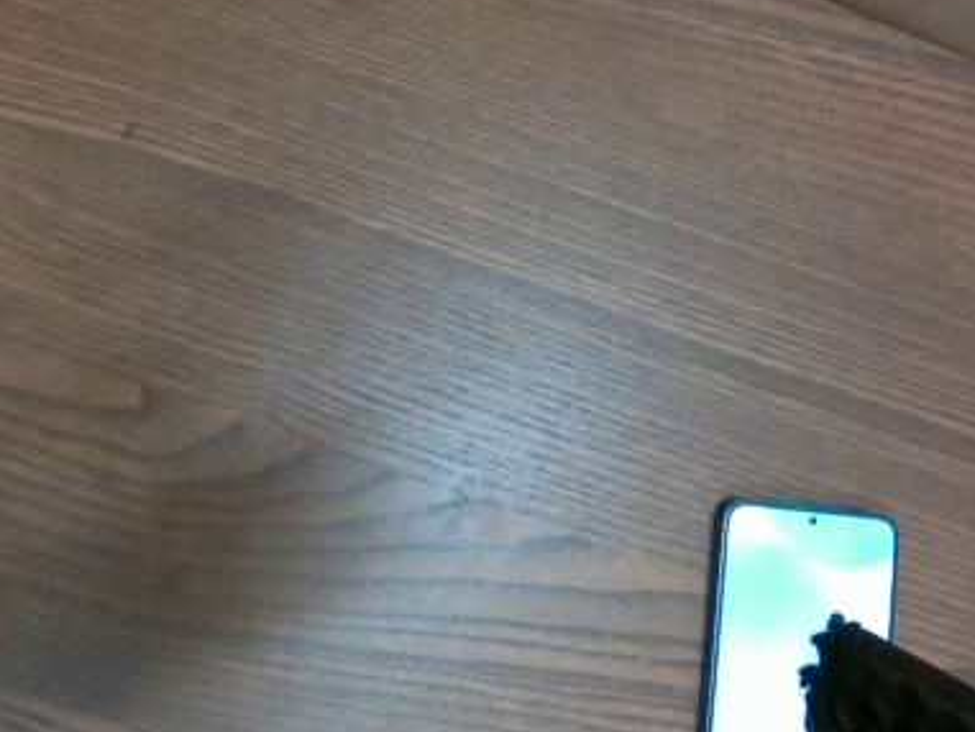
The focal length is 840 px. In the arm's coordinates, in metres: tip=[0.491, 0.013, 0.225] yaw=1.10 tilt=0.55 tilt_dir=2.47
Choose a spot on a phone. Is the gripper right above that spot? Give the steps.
Phone: at (807, 556)
Where the gripper would land: (291, 517)
Offset right in the image ≈ 0.207 m
Offset up in the image ≈ -0.016 m
Image right, in the arm's axes = (cos(yaw), sin(yaw)) = (cos(1.10), sin(1.10)) = (0.454, 0.891)
Image up, in the arm's axes = (-sin(yaw), cos(yaw)) = (-0.891, 0.454)
Move = offset right × image right + offset up × image up = 0.207 × (0.454, 0.891) + (-0.016) × (-0.891, 0.454) = (0.108, 0.177) m
Target = tip + move = (0.491, 0.013) + (0.108, 0.177) = (0.599, 0.190) m
Length of the move = √(0.108² + 0.177²) = 0.207 m
Lined up (within 0.02 m)? 0.207 ≥ 0.02, so no
